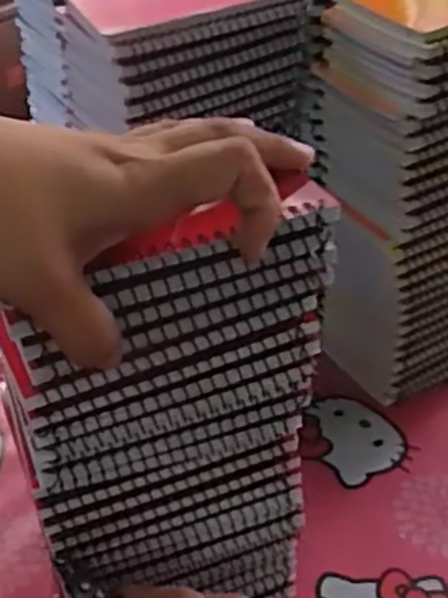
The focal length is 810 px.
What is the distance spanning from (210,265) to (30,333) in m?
0.072

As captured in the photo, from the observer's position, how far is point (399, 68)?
1.536 ft

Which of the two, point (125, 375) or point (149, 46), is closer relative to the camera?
point (125, 375)

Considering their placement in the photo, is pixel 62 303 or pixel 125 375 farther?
pixel 125 375

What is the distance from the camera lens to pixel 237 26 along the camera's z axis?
49.3 cm

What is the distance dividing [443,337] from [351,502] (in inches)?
5.53

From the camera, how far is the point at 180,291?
0.308 meters

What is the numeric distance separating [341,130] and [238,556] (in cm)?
27.3

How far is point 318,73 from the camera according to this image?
20.90 inches

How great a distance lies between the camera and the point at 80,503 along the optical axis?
0.367 m

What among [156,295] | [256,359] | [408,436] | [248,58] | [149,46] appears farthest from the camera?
[408,436]

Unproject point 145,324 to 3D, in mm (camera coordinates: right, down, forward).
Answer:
(-31, 10, 311)

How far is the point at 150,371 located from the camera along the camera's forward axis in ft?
1.082

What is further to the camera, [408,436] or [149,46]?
[408,436]

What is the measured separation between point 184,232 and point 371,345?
324mm

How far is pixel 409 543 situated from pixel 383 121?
265 millimetres

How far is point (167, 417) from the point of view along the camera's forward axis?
349 millimetres

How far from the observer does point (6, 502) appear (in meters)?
0.548

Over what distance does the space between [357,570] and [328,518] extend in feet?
0.134

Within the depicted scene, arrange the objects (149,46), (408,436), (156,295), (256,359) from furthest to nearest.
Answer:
(408,436) > (149,46) > (256,359) > (156,295)

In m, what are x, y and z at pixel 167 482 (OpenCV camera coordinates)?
(-0.027, 0.088, 0.383)

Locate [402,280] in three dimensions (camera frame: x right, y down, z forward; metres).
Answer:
(0.118, -0.012, 0.553)

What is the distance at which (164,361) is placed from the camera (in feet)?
1.084
